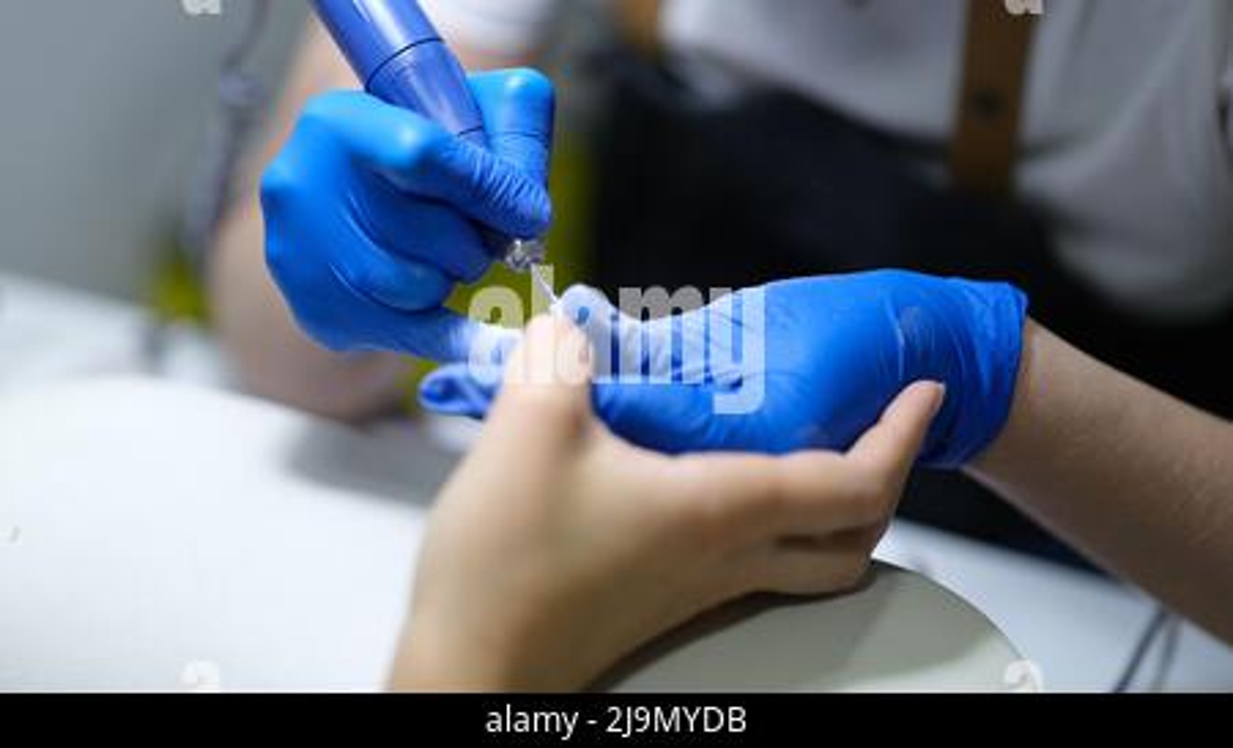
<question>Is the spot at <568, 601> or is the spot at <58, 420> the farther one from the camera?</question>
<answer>The spot at <58, 420> is the more distant one.</answer>
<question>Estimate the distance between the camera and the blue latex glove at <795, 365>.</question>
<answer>About 55.4 cm from the camera.</answer>
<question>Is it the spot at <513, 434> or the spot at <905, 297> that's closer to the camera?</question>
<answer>The spot at <513, 434> is in front.</answer>
